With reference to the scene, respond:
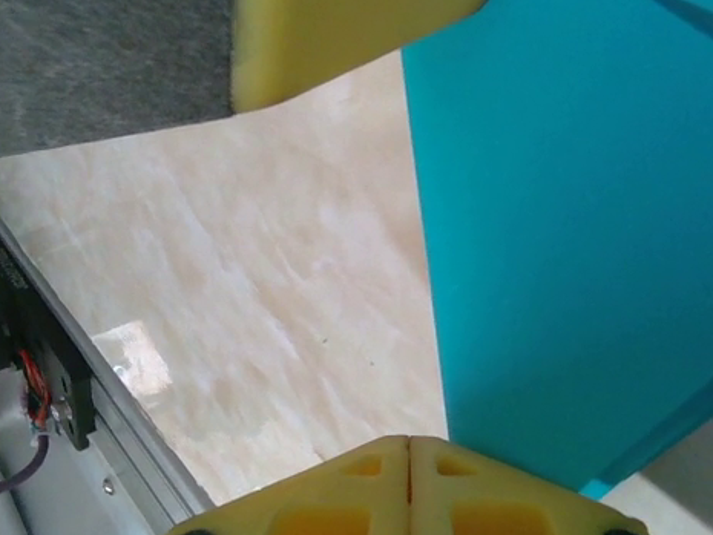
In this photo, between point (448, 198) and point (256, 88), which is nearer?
point (256, 88)

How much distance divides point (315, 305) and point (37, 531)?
67.2 cm

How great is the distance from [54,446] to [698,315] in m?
0.473

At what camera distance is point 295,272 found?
0.148 m

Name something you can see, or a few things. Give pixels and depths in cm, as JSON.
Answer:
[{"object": "paper", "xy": [652, 172], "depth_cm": 7.3}]

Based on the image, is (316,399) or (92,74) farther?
(316,399)

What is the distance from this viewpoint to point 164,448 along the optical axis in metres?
0.273

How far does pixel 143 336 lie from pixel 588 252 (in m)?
0.204

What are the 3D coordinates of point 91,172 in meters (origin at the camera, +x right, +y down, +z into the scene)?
(-0.100, -0.036, 0.235)

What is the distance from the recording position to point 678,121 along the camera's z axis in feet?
0.226

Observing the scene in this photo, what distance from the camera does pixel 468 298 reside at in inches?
3.88

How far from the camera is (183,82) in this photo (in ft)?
0.212

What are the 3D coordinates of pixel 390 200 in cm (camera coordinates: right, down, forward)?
(0.7, -1.3, 11.6)

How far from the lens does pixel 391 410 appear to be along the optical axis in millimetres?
136

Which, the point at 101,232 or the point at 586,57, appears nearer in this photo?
the point at 586,57

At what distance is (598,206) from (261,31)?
0.048 m

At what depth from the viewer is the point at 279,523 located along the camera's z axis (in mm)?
71

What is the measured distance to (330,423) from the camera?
0.520 ft
